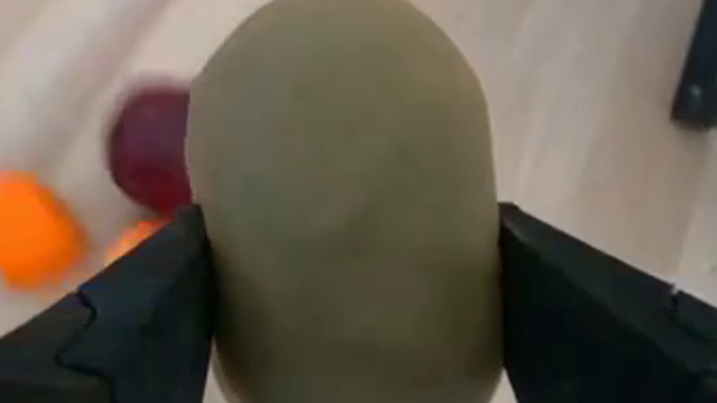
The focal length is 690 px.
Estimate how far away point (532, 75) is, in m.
0.305
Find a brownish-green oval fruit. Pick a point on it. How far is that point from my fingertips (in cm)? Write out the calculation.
Where the fingertips would meet: pixel (346, 232), depth: about 10.9 cm
Brownish-green oval fruit: pixel (340, 156), depth: about 8.8 cm
Forward = object depth - fingertip depth = 8.8 - 10.9 = -2.1 cm
Right of the fingertips: about -0.3 cm
Down from the fingertips: about -1.3 cm
Straight-line distance = sqrt(forward^2 + right^2 + down^2) = sqrt((-2.1)^2 + (-0.3)^2 + (-1.3)^2) = 2.5 cm
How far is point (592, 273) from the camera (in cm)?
7.8
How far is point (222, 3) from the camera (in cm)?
30.7
